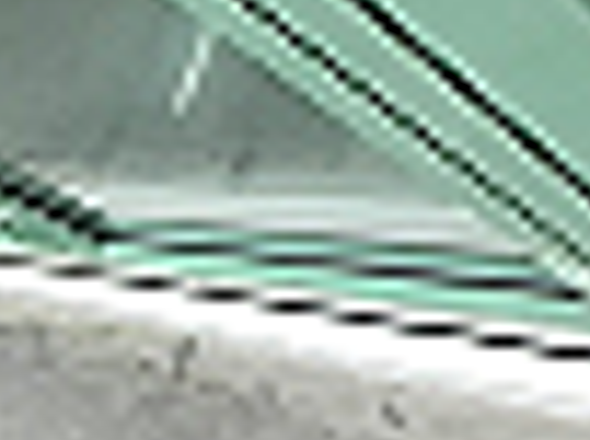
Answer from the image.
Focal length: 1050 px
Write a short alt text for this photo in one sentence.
A blurry close-up of pale green edges with dark lines above a speckled grey surface.
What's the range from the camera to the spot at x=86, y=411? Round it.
About 5 feet
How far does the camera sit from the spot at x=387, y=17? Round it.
About 2 feet
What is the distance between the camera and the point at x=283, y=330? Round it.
About 5 feet
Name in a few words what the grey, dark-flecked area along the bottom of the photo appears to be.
A speckled floor or similar surface
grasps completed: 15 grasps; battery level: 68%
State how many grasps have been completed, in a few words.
15 grasps
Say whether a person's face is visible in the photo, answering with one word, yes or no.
No
